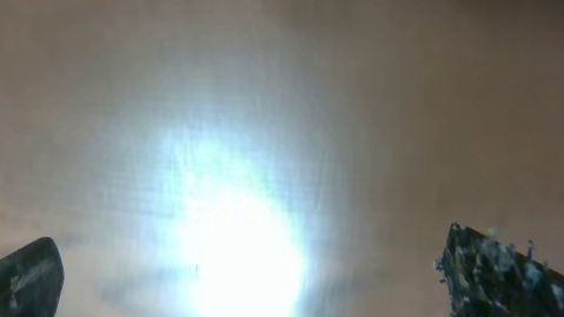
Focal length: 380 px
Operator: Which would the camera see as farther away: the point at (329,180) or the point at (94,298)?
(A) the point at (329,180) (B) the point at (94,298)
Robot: B
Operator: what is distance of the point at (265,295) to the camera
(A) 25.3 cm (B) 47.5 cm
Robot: A
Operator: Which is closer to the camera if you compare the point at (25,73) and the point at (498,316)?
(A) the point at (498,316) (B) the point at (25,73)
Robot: A
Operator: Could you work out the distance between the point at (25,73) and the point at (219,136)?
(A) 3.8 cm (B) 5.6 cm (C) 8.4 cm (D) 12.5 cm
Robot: D
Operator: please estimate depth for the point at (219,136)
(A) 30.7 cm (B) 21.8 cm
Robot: B
